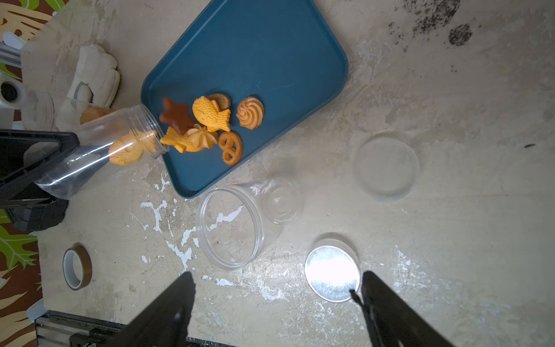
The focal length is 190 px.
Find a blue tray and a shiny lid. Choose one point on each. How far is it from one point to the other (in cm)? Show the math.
Blue tray: pixel (270, 44), depth ~ 26.4 cm
Shiny lid: pixel (331, 271), depth ~ 23.3 cm
Difference across the image ~ 28.3 cm
Depth difference = 26.4 - 23.3 = 3.1 cm
Straight-line distance = sqrt(difference across the image**2 + depth difference**2) = sqrt(28.3**2 + 3.1**2) = 28.5 cm
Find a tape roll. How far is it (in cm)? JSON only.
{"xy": [76, 267], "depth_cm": 46.7}
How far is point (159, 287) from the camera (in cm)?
36.1
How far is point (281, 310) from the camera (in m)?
0.271
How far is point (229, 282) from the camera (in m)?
0.302
